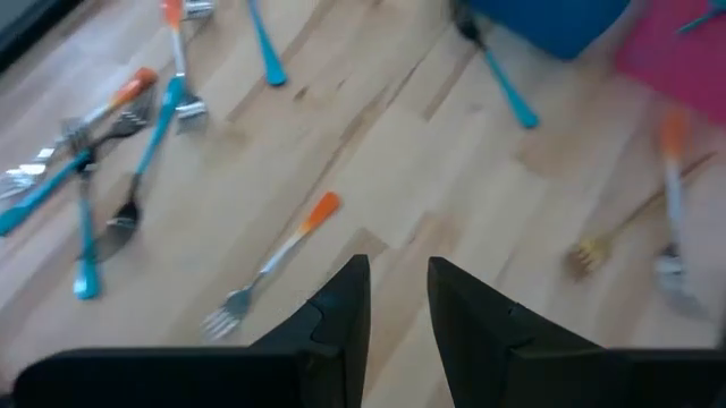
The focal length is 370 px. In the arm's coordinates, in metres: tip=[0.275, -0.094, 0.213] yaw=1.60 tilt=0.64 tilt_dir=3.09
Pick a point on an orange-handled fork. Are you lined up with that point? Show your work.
Orange-handled fork: pixel (319, 213)
Going straight down, the gripper lands at: (365, 302)
Gap right in the image: about -0.043 m
Gap up in the image: about 0.081 m
Image right, in the arm's axes = (cos(yaw), sin(yaw)) = (cos(1.60), sin(1.60)) = (-0.029, 1.000)
Image up, in the arm's axes = (-sin(yaw), cos(yaw)) = (-1.000, -0.029)
Move = gap right * image right + gap up * image up = -0.043 * (-0.029, 1.000) + 0.081 * (-1.000, -0.029) = (-0.080, -0.045) m
New position = tip + move = (0.275, -0.094) + (-0.080, -0.045) = (0.195, -0.139) m
Distance to move = sqrt((-0.080)^2 + (-0.045)^2) = 0.092 m
Lined up (within 0.02 m)? 0.092 >= 0.02, so no
